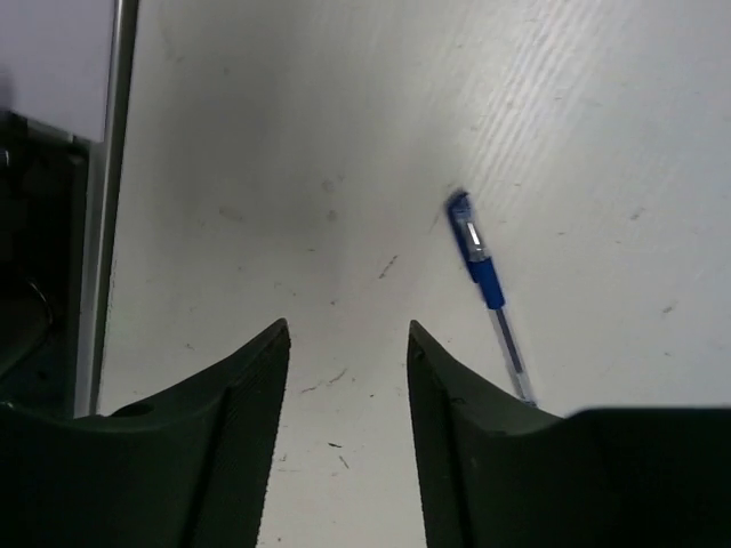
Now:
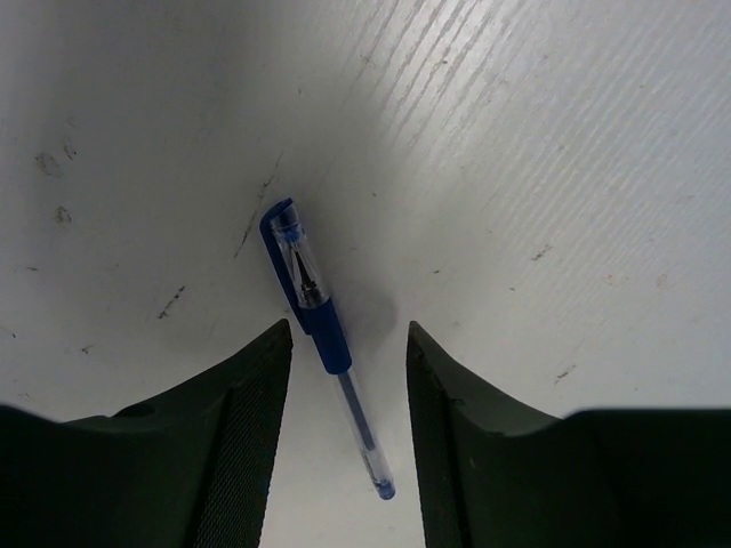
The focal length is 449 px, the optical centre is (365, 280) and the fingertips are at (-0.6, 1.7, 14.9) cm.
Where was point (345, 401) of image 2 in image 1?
[501, 330]
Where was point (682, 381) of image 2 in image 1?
out of view
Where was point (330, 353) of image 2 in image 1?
[491, 294]
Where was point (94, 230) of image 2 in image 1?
[348, 223]
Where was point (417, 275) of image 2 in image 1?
[547, 237]
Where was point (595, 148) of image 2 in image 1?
[669, 137]
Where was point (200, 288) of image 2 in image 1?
[406, 256]
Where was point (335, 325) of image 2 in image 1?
[494, 274]
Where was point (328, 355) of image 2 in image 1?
[490, 296]
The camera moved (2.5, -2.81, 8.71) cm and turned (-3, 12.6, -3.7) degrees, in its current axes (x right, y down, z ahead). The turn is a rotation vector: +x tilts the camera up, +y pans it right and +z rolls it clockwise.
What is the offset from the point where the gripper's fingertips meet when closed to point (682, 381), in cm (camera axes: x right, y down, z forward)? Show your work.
Same point in image 1: out of view, so can't triangulate
Depth ~ 19.4 cm
Right of the camera ~ 13.9 cm
Down from the camera ~ 4.4 cm
From the fingertips = (right, down, depth) - fingertips = (13.9, 4.4, 19.4) - (-0.6, 1.7, 14.9) = (14.5, 2.7, 4.5) cm
Would closing now pinch that exact spot? no
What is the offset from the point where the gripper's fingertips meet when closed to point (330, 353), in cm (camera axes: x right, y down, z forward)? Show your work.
Same point in image 1: (491, 294)
Lens distortion: small
With the camera's turn undone = (491, 294) rotated by (3, -12.6, 3.7) degrees = (389, 275)
Parallax in y = 275 - 353 = -78 px
Pixels from centre = 275 - 280 = -5 px
Depth = (focal length * move down - pixels from centre * move ahead) / parallax = (449 * (-2.81) - (-5) * 8.71) / (-78) = (-1261.69 - (-43.55)) / (-78) = -1218.14 / (-78) = 15.6 cm
Right of the camera = (x - centre x) * depth / focal length = (330 - 365) * 15.6 / 449 = -1.2 cm
Down from the camera = (y - centre y) * depth / focal length = (353 - 280) * 15.6 / 449 = 2.5 cm
From the fingertips = (right, down, depth) - fingertips = (-1.2, 2.5, 15.6) - (-0.6, 1.7, 14.9) = (-0.6, 0.8, 0.7) cm
Would closing now pinch that exact spot? maybe
